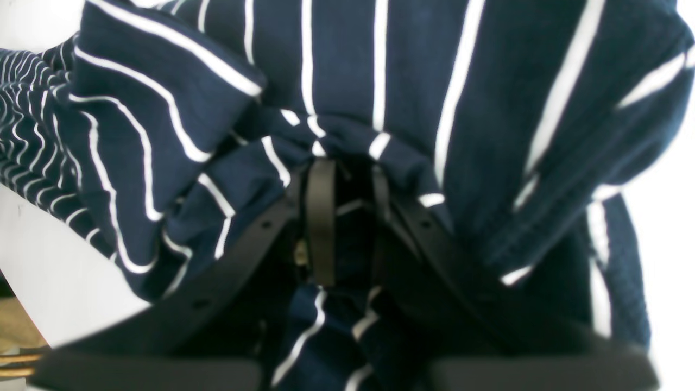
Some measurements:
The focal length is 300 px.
**Question:** Is the cloth @ <380, 98> located more distant from the camera compared to the spot at <453, 278>? True or false?
**Answer:** True

**Question:** Check: the spot at <541, 207> nearer than 4.5 centimeters to camera? True or false?
**Answer:** False

**Question:** Say the depth of the spot at <586, 108>. I need it in centimetres.
**Answer:** 8.0

**Question:** the depth at the spot at <464, 22>, in centimetres?
**Answer:** 8.9

**Question:** What depth would a depth sensor at the camera report for the spot at <315, 96>, in centimetres?
**Answer:** 11.5

